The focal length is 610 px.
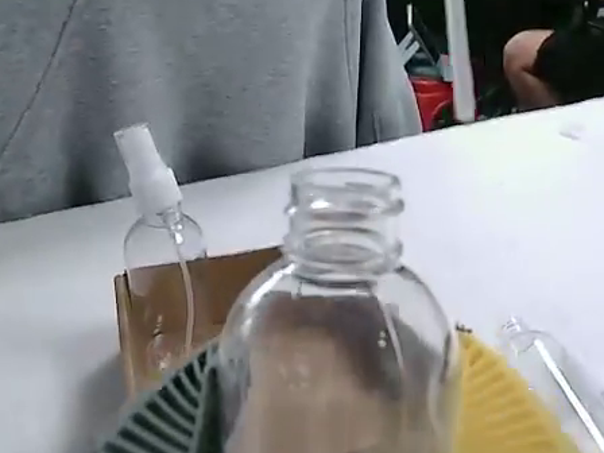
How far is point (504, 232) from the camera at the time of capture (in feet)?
1.779

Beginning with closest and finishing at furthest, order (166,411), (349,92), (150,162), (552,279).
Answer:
(166,411), (150,162), (552,279), (349,92)

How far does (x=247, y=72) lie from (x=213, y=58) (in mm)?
36

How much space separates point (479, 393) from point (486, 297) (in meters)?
0.387

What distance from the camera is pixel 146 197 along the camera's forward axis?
320 millimetres

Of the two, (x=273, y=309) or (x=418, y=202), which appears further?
(x=418, y=202)

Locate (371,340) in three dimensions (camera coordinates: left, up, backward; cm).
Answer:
(-1.1, -1.8, -9.7)

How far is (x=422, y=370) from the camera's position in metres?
0.098

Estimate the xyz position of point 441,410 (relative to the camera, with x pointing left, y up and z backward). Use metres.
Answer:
(-0.022, -0.030, -0.098)

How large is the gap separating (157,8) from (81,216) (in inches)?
7.85

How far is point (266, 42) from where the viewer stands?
1.850 feet

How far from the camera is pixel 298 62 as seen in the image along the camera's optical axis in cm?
58.6

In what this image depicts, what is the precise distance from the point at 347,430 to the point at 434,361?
0.018m

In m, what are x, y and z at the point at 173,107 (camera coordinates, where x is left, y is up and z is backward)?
(0.119, 0.110, -0.563)

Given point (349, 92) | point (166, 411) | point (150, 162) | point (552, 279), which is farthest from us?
point (349, 92)

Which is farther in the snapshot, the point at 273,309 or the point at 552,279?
the point at 552,279

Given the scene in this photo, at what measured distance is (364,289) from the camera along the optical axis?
0.329 feet

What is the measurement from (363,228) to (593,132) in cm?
69.8

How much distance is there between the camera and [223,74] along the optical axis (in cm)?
56.7

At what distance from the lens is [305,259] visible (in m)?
0.104

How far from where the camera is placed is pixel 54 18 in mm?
475

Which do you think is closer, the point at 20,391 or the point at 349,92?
the point at 20,391

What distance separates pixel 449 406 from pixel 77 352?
368 mm
